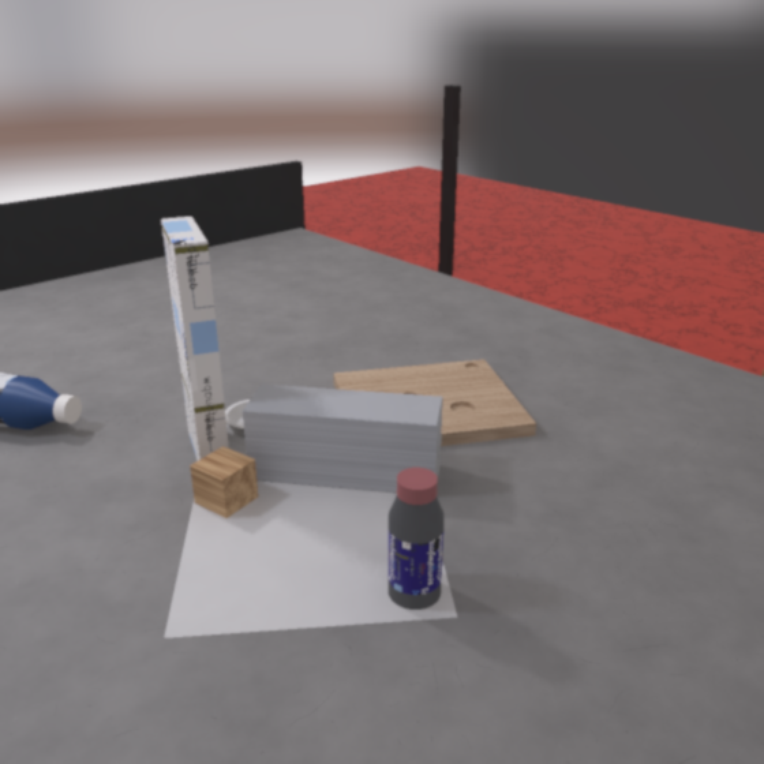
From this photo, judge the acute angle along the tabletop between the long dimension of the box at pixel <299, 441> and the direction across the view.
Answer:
about 9 deg
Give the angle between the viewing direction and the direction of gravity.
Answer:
about 64 deg
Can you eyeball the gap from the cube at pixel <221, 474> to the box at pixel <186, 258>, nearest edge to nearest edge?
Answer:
about 1.9 cm
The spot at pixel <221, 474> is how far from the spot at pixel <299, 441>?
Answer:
about 8.0 cm
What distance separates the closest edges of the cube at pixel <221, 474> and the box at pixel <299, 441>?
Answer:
about 1.5 cm
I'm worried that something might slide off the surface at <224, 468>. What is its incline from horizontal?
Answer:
about 1 deg
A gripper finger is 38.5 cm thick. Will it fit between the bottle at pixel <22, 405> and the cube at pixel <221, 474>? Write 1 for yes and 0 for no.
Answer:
0
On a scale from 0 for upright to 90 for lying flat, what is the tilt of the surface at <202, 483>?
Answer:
about 0 deg
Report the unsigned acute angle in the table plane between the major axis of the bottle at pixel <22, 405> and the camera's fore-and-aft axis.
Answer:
about 74 deg
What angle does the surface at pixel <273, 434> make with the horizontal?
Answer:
about 90 deg
